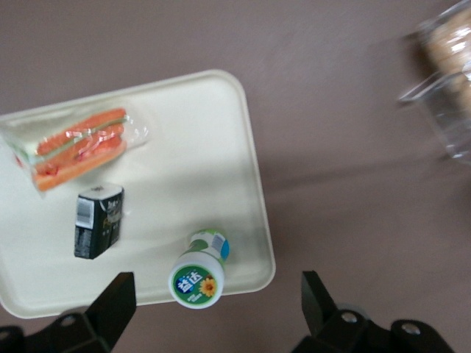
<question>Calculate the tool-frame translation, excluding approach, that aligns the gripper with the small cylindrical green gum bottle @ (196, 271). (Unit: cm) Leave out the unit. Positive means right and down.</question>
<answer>-3.1, 5.2</answer>
